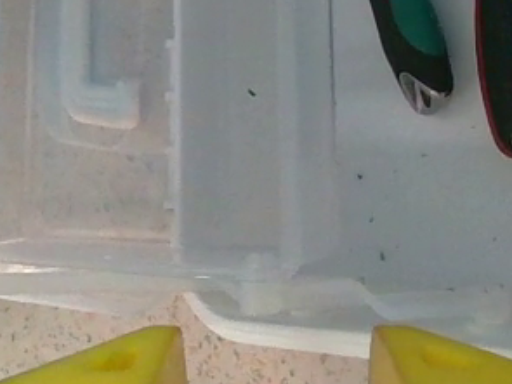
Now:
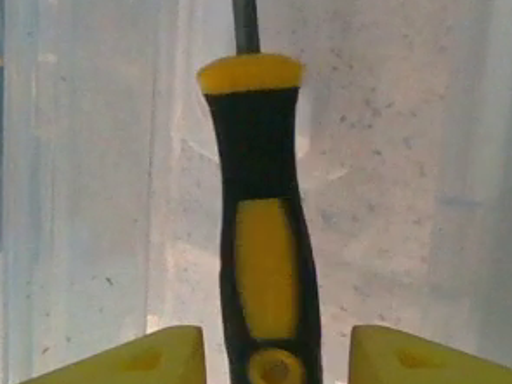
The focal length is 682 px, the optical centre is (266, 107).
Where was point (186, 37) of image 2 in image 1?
[51, 72]
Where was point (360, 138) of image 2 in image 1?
[163, 104]
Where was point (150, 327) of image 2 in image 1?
[25, 313]
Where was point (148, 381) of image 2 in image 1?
on the gripper
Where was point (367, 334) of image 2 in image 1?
on the gripper
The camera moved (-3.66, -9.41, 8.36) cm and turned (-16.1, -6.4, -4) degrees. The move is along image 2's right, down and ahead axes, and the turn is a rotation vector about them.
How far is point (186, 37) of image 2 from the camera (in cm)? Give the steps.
In image 1: (51, 72)
Lens distortion: small
Corrected for the turn = (51, 72) rotated by (16.1, 6.4, 4) degrees = (133, -137)
Shift in y = -137 - 37 = -174 px
Pixels from centre = -137 - 107 = -244 px
Depth = (focal length * move down - pixels from centre * move ahead) / shift = (682 * (-9.41) - (-244) * 8.36) / (-174) = (-6417.62 - (-2039.84)) / (-174) = -4377.78 / (-174) = 25.2 cm
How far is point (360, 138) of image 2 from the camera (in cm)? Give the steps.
In image 1: (163, 104)
Lens distortion: small
Corrected for the turn = (163, 104) rotated by (16.1, 6.4, 4) degrees = (245, -97)
Shift in y = -97 - 138 = -235 px
Pixels from centre = -97 - 107 = -204 px
Depth = (focal length * move down - pixels from centre * move ahead) / shift = (682 * (-9.41) - (-204) * 8.36) / (-235) = (-6417.62 - (-1705.44)) / (-235) = -4712.18 / (-235) = 20.1 cm
